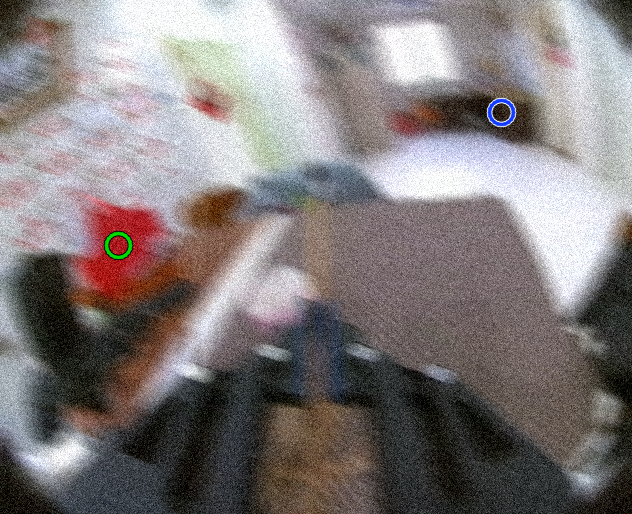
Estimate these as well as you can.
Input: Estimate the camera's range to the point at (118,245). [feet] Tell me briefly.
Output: Around 2.4 ft.
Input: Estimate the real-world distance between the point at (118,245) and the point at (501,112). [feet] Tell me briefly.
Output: Roughly 14.1 ft in a straight line.
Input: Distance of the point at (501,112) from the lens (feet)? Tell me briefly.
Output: The camera is 7.8 ft from the point at (501,112).
